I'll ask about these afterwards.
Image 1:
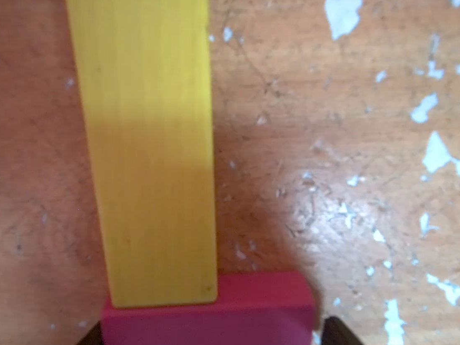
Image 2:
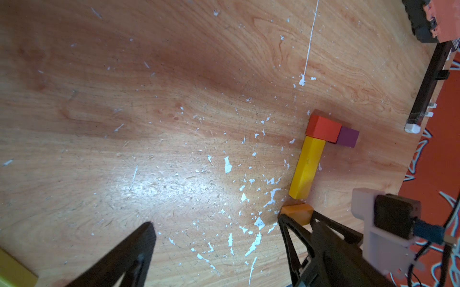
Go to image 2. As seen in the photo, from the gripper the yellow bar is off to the right.
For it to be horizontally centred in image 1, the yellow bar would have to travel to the right.
